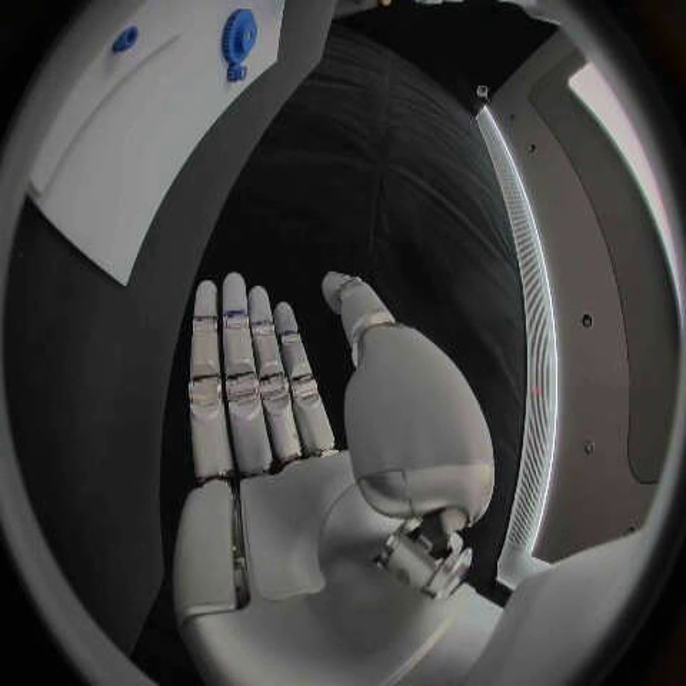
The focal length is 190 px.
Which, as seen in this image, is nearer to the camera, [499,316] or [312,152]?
[312,152]

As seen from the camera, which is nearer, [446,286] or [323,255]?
[323,255]

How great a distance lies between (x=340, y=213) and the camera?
61.3 centimetres

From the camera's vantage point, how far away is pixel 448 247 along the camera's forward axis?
0.851 metres

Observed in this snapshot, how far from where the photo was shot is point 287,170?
56.0 cm

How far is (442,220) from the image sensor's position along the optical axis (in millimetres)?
867

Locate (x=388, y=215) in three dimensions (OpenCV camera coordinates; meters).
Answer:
(0.206, -0.418, 0.704)

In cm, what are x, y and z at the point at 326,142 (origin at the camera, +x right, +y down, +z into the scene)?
(-4.6, -67.1, 63.5)

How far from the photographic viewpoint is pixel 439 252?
2.684 feet

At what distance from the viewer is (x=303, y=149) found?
1.948 feet

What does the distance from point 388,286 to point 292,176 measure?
46.7cm

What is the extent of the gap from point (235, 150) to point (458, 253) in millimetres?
1055

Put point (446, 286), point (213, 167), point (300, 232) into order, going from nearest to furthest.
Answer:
point (213, 167) < point (300, 232) < point (446, 286)

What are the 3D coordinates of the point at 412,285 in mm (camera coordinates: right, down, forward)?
(299, -185, 723)

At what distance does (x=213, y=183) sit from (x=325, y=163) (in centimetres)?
55.5

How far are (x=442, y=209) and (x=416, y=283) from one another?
1.668 ft

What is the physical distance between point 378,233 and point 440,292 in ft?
1.201

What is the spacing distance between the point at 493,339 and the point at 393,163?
0.959 metres

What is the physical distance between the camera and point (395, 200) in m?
0.733

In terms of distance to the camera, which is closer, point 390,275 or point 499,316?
point 390,275

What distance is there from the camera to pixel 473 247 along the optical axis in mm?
951

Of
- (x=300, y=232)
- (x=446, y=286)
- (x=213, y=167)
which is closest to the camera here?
(x=213, y=167)

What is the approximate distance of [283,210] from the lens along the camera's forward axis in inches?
21.27
